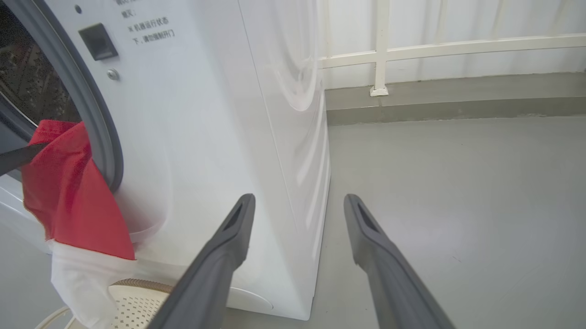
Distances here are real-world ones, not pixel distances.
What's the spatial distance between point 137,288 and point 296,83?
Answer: 42.0 cm
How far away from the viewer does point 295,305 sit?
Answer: 33.7 cm
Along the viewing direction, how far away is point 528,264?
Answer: 40.4 cm
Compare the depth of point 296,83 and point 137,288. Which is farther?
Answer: point 137,288
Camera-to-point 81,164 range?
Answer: 25.5 cm
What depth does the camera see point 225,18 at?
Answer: 13.0 cm
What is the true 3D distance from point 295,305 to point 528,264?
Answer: 45.4 cm
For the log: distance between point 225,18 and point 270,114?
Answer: 8.5 cm
